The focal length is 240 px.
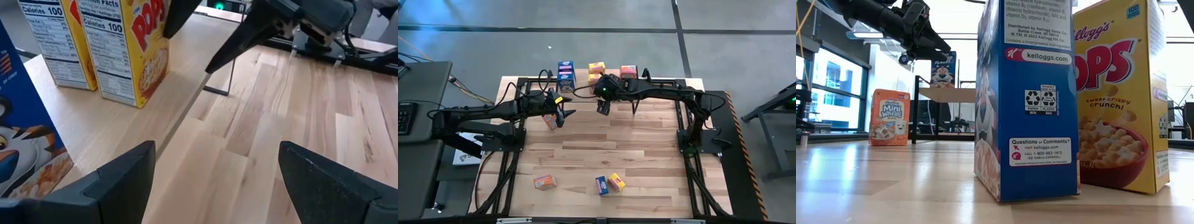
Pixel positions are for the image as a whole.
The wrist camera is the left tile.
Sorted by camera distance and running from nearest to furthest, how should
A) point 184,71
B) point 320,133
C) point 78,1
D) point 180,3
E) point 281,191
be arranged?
point 78,1
point 180,3
point 184,71
point 281,191
point 320,133

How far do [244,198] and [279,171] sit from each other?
73 mm

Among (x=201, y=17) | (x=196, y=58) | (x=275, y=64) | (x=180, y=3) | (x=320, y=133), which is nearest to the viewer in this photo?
(x=180, y=3)

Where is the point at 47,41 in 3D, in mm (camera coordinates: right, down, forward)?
(-129, -61, 201)

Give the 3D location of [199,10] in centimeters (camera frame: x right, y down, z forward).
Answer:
(0.3, -33.4, 78.2)

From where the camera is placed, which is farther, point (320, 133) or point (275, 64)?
point (275, 64)

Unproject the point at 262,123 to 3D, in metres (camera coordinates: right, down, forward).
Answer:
(0.113, 0.020, 0.427)

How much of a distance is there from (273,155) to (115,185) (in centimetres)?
34.5

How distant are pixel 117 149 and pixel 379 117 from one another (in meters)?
0.493

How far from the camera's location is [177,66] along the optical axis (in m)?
0.278

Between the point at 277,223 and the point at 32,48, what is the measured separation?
101.35 inches

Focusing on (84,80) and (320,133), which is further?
(320,133)

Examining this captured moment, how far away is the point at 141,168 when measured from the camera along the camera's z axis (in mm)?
86

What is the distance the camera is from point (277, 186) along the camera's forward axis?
0.338 m

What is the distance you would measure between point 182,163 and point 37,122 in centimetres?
24.5

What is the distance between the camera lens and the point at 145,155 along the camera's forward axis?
90mm

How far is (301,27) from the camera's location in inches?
7.85

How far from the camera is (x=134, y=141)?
0.640ft

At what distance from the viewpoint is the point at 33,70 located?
0.256 m

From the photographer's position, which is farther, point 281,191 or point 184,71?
point 281,191

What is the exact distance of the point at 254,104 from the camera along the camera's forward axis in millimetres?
463

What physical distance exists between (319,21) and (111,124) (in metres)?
0.178

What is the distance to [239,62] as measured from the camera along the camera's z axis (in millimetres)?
572
